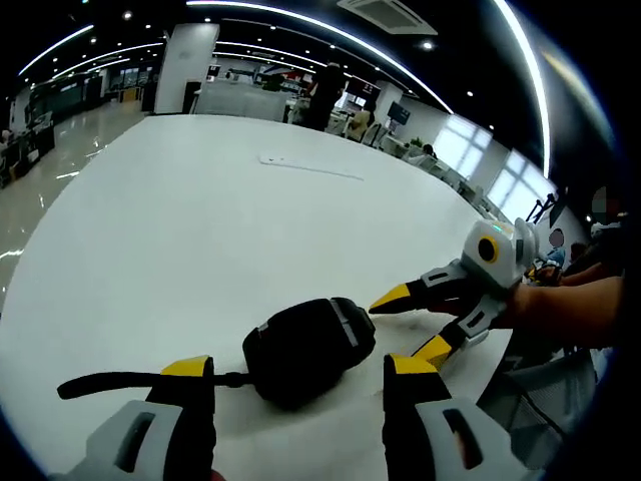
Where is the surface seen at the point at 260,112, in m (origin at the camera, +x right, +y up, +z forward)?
(-0.252, 0.727, 0.909)

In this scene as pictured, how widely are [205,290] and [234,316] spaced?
0.040 meters

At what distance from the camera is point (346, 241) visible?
0.303 metres

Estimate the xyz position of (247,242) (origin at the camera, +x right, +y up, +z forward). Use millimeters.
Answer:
(-74, 13, 246)

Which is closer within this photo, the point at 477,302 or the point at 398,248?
the point at 477,302

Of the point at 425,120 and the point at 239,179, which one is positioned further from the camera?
the point at 425,120

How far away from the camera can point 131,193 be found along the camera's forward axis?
23.7cm

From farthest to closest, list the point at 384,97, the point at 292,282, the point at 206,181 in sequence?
the point at 384,97, the point at 206,181, the point at 292,282

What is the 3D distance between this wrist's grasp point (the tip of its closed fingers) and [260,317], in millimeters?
85

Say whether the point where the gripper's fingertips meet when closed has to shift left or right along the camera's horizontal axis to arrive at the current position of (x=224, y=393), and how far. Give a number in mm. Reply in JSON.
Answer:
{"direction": "left", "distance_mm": 69}

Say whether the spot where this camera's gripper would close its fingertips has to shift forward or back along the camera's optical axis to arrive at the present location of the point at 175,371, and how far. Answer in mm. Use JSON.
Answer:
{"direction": "back", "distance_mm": 44}

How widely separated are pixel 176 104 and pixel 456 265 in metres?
5.267

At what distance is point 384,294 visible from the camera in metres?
0.251

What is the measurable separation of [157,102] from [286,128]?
184.35 inches

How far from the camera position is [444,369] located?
0.190m

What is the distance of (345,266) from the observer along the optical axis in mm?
265

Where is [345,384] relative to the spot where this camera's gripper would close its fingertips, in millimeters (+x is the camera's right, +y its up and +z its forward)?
(28, -58, 44)

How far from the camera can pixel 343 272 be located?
25.8cm

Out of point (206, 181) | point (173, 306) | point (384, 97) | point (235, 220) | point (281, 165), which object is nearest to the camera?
point (173, 306)

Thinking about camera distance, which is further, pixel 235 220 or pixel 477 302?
pixel 235 220

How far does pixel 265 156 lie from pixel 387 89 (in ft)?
22.046

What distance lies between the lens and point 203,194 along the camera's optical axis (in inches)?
11.22

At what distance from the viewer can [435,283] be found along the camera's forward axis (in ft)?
0.680

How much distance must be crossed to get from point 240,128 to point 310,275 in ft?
1.927

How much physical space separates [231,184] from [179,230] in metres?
0.134

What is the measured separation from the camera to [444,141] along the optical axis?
4.682 m

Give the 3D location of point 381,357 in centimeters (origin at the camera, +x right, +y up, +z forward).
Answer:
(7.3, -10.6, 18.8)
